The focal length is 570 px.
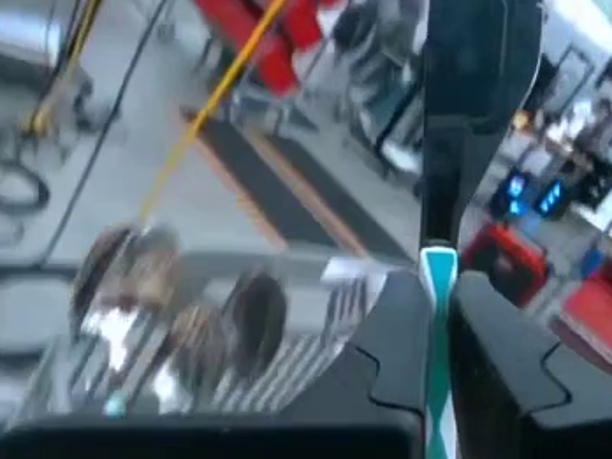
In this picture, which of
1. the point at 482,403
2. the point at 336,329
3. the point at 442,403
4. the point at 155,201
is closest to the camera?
the point at 482,403

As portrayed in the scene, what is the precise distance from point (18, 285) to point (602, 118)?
4317 millimetres

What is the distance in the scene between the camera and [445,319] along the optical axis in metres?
0.089

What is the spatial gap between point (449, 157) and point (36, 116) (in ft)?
8.440

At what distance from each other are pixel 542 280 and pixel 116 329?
3.430 m

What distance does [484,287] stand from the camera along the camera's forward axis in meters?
0.095

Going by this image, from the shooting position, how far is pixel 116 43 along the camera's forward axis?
342.5 cm

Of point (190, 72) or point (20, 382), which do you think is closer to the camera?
point (20, 382)

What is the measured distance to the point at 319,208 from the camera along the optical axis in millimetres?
3159

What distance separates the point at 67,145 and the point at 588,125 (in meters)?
3.864

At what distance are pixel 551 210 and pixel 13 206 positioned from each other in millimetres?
3880

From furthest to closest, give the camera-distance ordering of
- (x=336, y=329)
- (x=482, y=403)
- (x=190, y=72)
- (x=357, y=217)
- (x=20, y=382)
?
(x=190, y=72) → (x=357, y=217) → (x=20, y=382) → (x=336, y=329) → (x=482, y=403)

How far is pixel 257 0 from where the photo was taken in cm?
343.1

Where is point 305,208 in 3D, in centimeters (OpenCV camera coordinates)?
(0.6, -11.4, 307.2)

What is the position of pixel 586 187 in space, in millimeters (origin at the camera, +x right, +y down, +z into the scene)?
(2280, -340, 4372)

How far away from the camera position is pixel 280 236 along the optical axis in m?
2.659

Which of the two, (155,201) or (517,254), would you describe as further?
(517,254)

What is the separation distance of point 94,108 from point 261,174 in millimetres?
868

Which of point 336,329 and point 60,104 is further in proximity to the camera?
point 60,104

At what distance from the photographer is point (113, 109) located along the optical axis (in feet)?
9.216

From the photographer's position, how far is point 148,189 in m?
2.422

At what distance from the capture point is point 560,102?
4.553 meters

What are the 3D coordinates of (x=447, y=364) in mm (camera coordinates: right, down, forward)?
(22, 21, 88)
